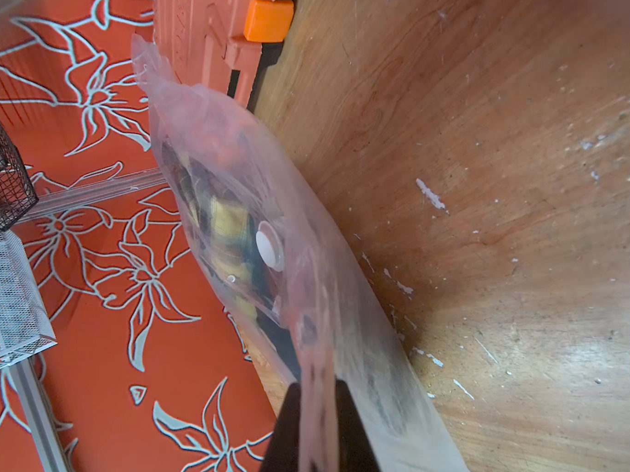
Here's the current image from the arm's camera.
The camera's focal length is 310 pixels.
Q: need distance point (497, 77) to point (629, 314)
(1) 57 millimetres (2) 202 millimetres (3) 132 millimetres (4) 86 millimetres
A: 3
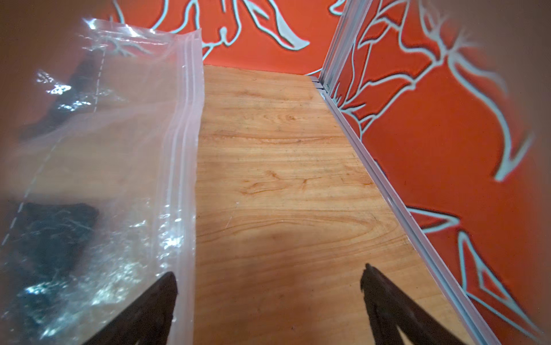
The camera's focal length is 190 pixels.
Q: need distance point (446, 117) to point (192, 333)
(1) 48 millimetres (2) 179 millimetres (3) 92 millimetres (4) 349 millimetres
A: 4
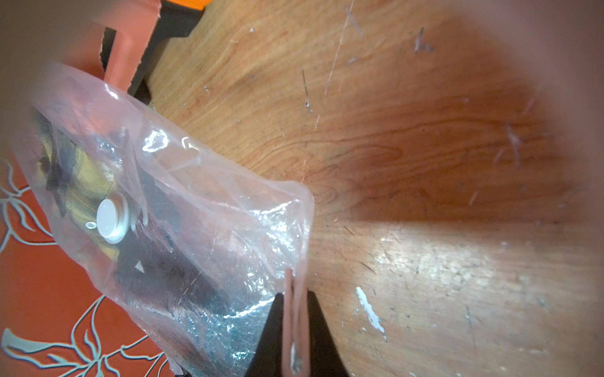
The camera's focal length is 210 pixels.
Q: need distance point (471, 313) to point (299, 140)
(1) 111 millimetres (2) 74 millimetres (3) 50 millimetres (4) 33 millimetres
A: 1
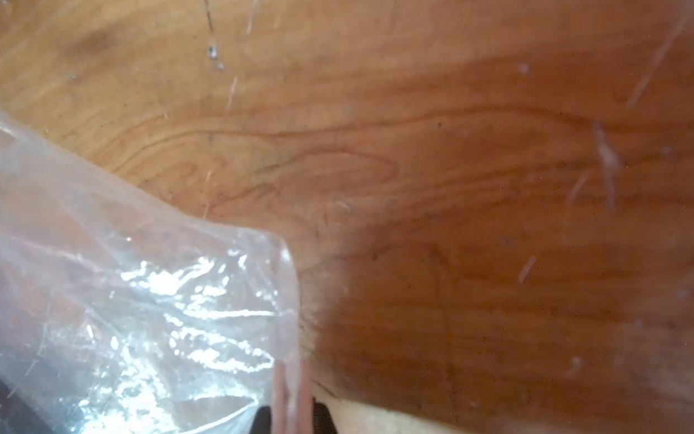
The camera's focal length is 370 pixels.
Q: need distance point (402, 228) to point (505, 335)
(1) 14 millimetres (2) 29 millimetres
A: 2
